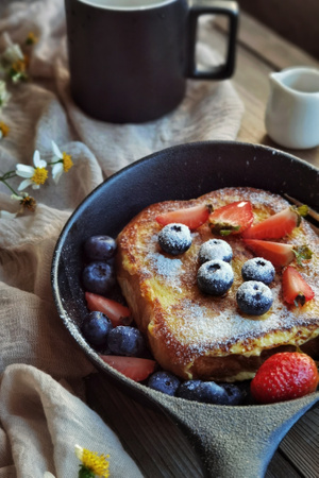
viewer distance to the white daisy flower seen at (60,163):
0.470m.
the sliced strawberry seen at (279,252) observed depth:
0.403m.
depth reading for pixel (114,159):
0.492m.
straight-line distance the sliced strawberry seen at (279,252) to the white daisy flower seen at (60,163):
0.134m.
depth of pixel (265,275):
0.387m.
